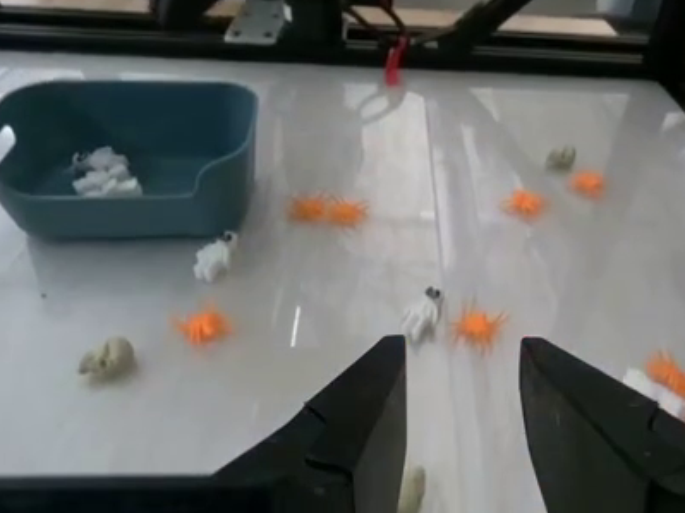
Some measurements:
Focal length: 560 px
viewer distance to the orange spider at (474, 323): 30.1cm
depth reading for point (512, 40): 57.2cm
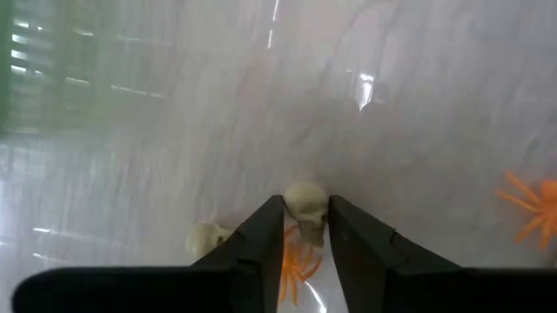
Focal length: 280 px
viewer distance to point (278, 19): 10.2cm
depth reading for the orange spider at (296, 266): 10.9cm
